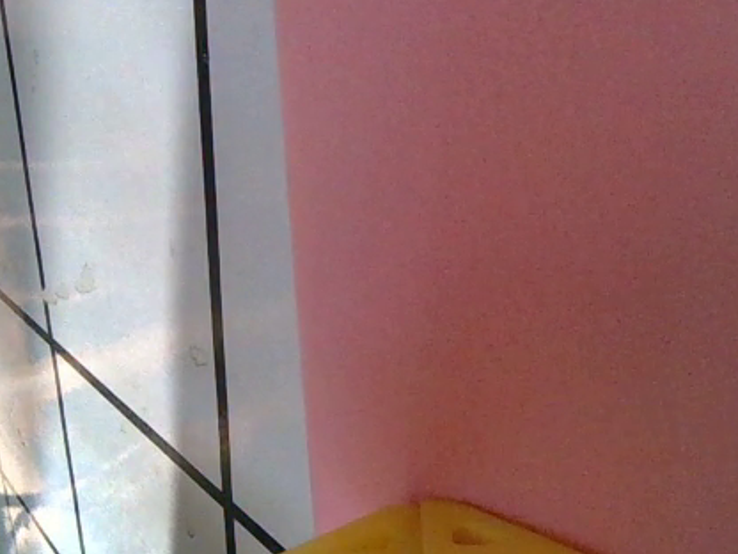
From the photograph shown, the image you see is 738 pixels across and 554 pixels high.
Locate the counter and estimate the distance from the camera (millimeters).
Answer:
(103, 206), 159 millimeters

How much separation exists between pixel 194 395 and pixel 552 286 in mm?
95

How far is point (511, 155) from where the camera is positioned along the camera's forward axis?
0.07 meters

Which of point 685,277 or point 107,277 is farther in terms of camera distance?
point 107,277

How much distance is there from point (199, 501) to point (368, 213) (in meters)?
0.10

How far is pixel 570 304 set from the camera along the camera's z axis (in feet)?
0.22

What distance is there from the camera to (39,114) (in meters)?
0.18

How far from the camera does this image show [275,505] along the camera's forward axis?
0.13 m

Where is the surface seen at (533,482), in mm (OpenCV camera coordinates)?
(18, 23, 76)

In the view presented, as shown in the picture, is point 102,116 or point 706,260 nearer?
point 706,260

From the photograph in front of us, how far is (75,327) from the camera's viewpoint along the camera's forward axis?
193 millimetres

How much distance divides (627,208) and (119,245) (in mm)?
123

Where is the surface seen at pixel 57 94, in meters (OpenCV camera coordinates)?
(-0.072, -0.042, 0.165)

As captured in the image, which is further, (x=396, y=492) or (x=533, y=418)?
(x=396, y=492)

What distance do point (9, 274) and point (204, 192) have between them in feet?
0.46

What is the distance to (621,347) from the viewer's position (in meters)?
0.07

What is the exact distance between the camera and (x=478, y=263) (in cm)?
7.4

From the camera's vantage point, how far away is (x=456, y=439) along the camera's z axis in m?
0.08

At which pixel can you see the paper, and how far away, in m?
(635,171), 0.059 m
